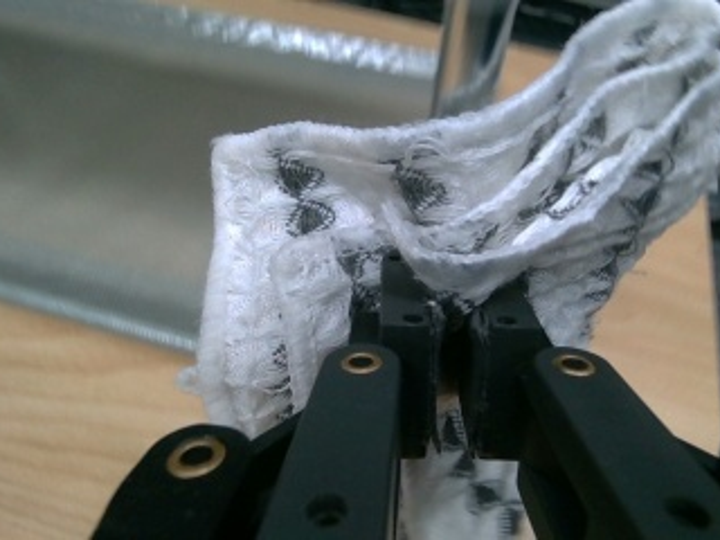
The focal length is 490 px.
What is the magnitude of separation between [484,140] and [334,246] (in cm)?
3.9

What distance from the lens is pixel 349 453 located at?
2.18 inches

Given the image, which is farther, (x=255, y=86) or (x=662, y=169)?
(x=255, y=86)

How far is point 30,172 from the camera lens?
0.935 feet

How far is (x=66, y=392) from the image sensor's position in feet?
0.676

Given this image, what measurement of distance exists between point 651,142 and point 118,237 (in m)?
0.244

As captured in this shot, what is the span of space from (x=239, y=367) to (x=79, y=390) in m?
0.140

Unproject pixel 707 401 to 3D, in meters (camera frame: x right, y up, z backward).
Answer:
(0.153, -0.058, -0.202)

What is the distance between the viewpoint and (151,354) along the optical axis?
0.216m

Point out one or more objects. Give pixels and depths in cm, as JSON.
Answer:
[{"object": "cloth", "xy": [460, 237], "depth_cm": 9.5}]

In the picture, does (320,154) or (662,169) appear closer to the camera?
(662,169)

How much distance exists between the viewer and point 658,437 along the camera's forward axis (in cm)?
5.5

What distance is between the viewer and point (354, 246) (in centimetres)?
10.9

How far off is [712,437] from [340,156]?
0.647 feet

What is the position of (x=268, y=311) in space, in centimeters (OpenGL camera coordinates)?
(-2.0, -0.9, -10.8)

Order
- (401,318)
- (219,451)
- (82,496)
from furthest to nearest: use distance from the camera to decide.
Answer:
(82,496), (401,318), (219,451)

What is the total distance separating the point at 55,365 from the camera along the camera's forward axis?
0.213 meters

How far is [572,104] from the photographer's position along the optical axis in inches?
3.73
